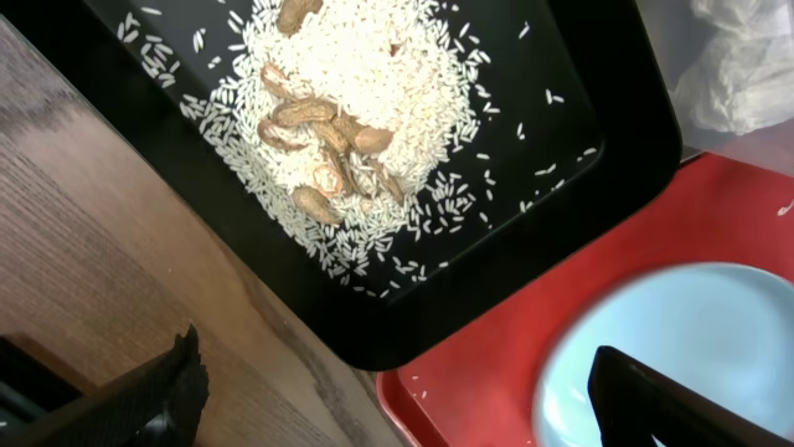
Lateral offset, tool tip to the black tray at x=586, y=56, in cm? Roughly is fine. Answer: right: 9
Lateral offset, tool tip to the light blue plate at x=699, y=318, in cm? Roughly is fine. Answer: right: 20
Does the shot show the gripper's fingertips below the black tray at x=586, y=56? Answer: yes
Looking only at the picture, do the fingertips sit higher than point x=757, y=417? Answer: yes
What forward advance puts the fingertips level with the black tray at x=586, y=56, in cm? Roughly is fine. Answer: 14
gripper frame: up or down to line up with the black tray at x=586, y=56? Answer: up
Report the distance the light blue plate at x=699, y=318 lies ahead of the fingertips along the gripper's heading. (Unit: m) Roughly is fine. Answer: 0.14
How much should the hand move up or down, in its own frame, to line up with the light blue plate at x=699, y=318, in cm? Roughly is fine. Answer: down: 10
